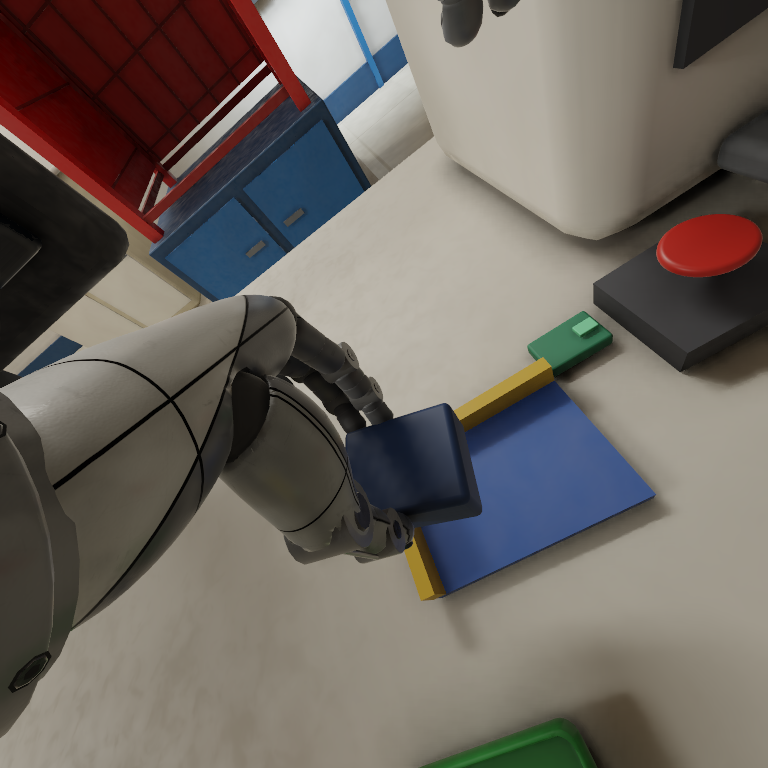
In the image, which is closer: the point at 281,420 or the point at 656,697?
the point at 281,420

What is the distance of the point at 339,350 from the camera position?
0.546 feet

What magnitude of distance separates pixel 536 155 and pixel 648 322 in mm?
183

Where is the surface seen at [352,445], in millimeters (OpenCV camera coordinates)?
(-19, 36, 197)

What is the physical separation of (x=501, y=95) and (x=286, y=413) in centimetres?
37.5

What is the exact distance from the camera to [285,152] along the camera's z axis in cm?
159.5

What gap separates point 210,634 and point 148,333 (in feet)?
1.447

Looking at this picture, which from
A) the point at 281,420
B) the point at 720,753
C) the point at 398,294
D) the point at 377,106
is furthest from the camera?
the point at 377,106

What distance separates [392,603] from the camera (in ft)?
0.971

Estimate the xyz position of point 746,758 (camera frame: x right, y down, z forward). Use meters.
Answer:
(0.192, 0.198, 0.176)

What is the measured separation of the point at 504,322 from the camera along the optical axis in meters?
0.375

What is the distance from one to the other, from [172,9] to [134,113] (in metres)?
0.575

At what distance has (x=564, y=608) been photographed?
239 mm

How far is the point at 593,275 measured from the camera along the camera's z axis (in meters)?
0.348

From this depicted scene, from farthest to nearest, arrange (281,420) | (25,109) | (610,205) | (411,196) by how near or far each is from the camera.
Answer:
1. (25,109)
2. (411,196)
3. (610,205)
4. (281,420)

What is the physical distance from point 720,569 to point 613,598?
0.066 metres

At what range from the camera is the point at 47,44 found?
1736 millimetres

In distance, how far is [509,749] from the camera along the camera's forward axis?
0.657ft

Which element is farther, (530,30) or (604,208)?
(604,208)

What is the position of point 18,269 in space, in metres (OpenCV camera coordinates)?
(-0.379, -0.119, 0.345)

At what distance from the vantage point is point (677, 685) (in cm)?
19.8

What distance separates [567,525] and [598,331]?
0.173 meters

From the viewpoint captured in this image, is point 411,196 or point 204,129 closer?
point 411,196
